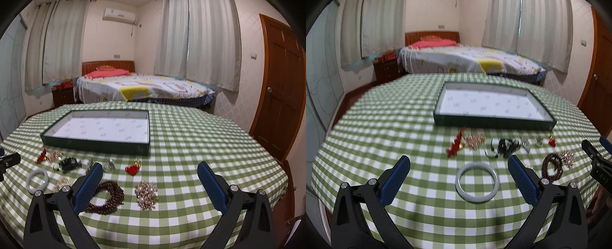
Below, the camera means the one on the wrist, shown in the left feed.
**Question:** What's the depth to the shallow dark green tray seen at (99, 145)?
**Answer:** Around 24.8 cm.

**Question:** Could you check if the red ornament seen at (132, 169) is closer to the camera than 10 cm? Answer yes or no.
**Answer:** No

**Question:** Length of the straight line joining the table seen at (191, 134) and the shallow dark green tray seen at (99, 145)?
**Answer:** They're about 27.6 cm apart.

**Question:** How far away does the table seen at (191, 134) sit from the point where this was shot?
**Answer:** About 36.3 cm from the camera.

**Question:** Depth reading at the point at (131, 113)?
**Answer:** Roughly 42.9 cm.

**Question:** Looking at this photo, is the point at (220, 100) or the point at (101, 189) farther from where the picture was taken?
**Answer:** It would be the point at (220, 100).

